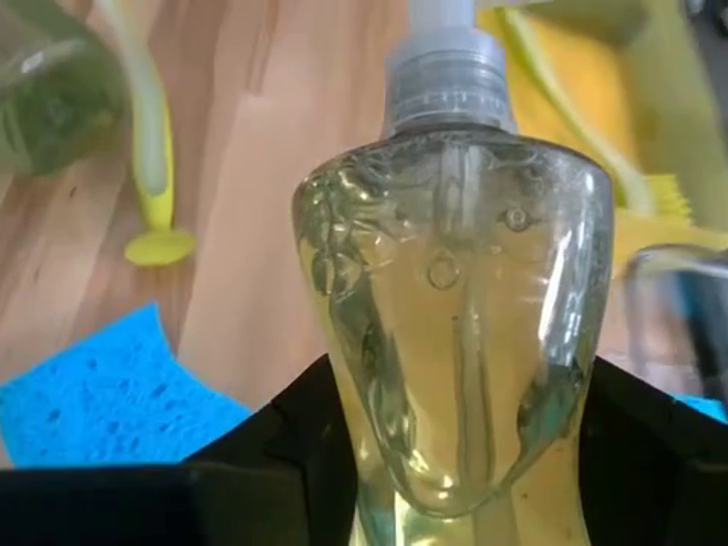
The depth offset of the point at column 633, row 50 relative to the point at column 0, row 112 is 202 mm.
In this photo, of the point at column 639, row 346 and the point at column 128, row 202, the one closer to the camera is the point at column 128, row 202.
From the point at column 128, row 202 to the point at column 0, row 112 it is 63 mm.
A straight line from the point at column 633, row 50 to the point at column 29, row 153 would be 447 mm long.
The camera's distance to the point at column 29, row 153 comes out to 232 mm.
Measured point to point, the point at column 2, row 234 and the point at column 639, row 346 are 353 mm apart.
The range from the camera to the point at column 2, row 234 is 238 mm.
